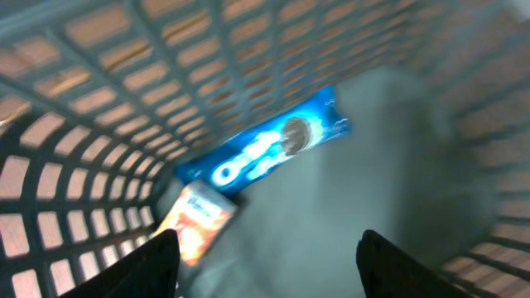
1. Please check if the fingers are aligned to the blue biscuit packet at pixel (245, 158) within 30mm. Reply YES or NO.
NO
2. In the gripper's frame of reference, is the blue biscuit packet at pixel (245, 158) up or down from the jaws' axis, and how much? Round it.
7cm down
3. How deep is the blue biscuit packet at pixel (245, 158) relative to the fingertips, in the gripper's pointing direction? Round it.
Roughly 19cm
